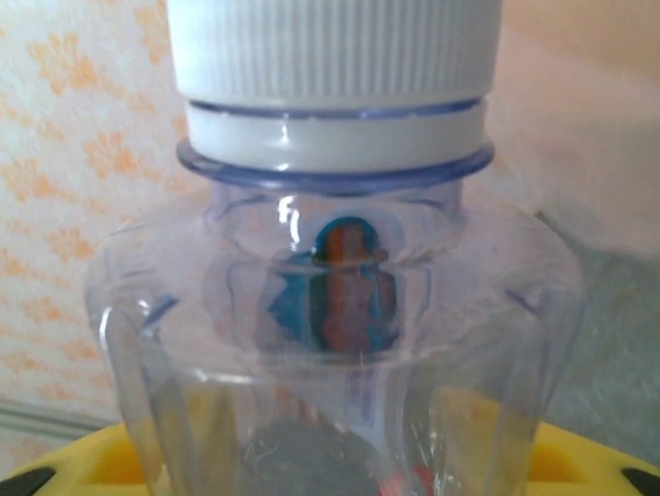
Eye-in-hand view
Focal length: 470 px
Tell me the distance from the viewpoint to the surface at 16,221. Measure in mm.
I'd estimate 504 millimeters.
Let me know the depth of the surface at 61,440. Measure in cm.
The camera is 79.8 centimeters from the surface at 61,440.
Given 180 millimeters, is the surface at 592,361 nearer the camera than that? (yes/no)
No.
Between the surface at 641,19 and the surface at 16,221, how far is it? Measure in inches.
22.7 inches
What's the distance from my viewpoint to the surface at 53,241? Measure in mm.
Depth: 527 millimeters.
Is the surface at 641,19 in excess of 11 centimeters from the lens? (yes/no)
Yes.
